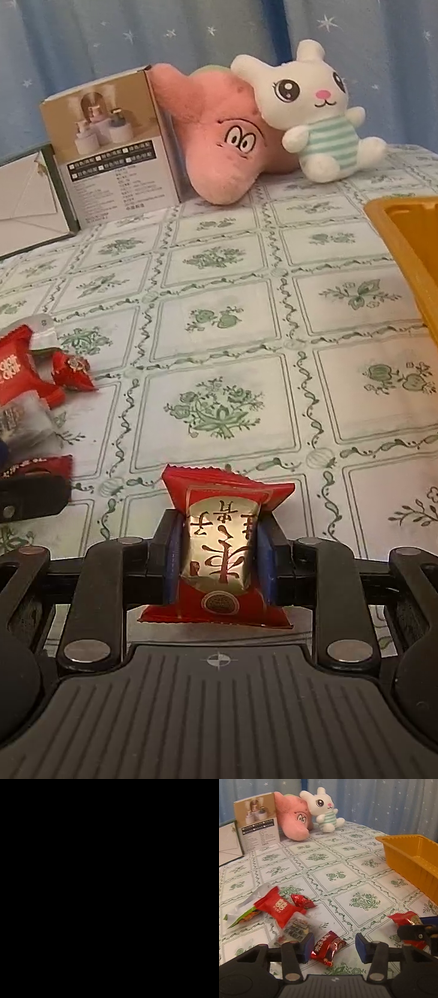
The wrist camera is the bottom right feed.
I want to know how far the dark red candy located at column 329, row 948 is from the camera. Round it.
6 inches
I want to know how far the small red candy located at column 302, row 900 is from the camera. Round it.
8 inches
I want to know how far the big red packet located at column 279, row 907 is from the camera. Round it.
7 inches
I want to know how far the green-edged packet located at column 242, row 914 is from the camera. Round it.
7 inches
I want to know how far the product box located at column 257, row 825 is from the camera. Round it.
14 inches
